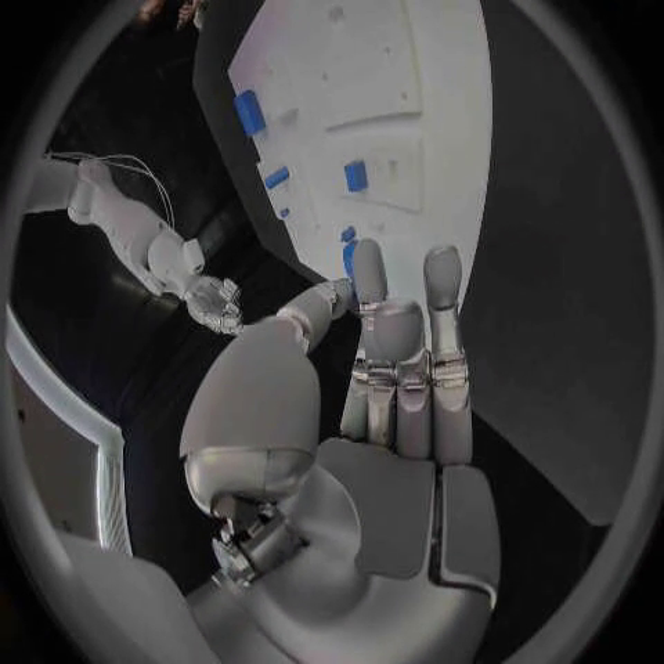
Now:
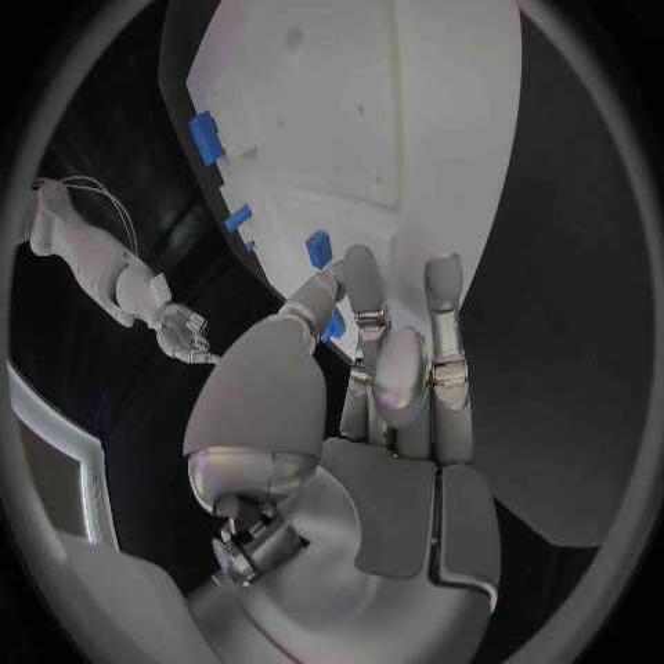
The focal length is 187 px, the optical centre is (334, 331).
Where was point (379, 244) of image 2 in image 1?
[408, 155]
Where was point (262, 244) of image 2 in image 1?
[296, 209]
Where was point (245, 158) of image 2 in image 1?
[285, 124]
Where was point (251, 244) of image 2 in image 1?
[284, 212]
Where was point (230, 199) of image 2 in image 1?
[266, 170]
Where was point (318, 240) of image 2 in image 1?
[355, 165]
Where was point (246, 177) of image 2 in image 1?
[285, 143]
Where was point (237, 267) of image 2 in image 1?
[263, 268]
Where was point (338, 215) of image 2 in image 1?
[371, 144]
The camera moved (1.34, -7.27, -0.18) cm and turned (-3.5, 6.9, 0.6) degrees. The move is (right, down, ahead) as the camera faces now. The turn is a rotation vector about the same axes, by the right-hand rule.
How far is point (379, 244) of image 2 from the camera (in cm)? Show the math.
Same point in image 1: (408, 155)
Lens distortion: too large to triangulate
Depth ≈ 11.8 cm
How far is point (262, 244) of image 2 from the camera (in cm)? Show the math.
Same point in image 1: (296, 209)
Lens distortion: too large to triangulate
Depth ≈ 27.3 cm
